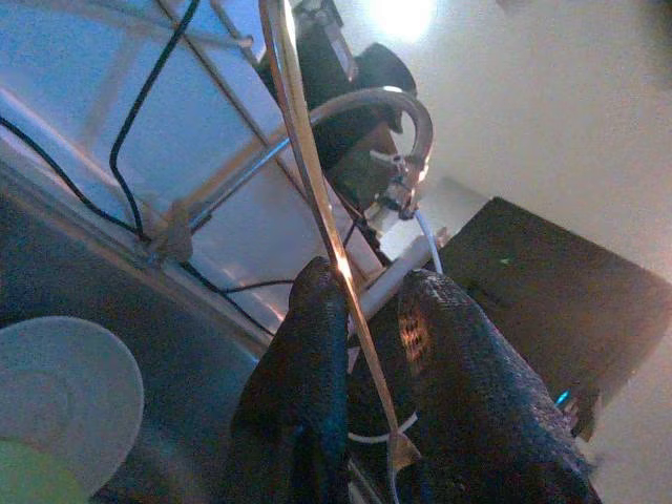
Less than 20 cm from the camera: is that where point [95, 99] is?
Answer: no
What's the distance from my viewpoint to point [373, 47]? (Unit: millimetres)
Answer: Close to 805 mm.
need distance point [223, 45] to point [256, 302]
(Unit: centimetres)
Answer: The distance is about 40 cm.
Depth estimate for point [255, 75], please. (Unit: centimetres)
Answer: Around 47 cm.
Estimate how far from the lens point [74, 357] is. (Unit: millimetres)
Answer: It's roughly 412 mm from the lens.
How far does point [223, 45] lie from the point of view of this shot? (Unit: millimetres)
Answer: Point [223, 45] sits about 434 mm away.
